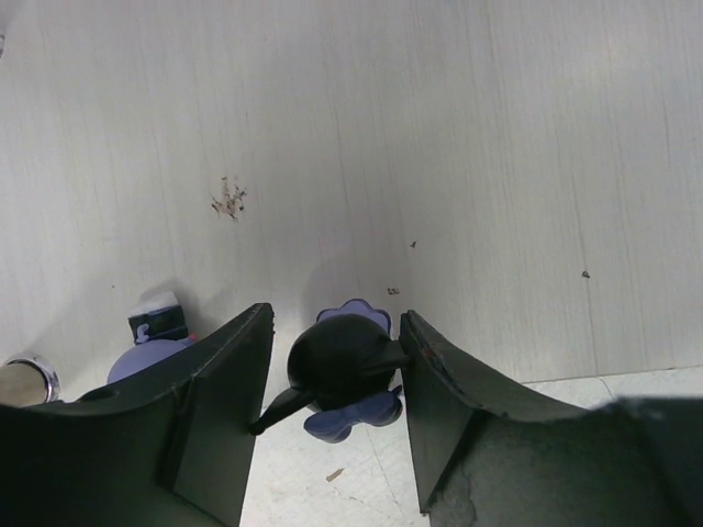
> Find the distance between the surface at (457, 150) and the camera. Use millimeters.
about 167mm
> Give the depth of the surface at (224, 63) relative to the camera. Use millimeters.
about 177mm
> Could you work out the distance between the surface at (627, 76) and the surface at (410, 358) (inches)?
about 5.3in
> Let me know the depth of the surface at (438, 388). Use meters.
about 0.082m
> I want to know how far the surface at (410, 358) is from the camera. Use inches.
about 4.6in
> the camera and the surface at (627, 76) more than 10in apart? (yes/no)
no
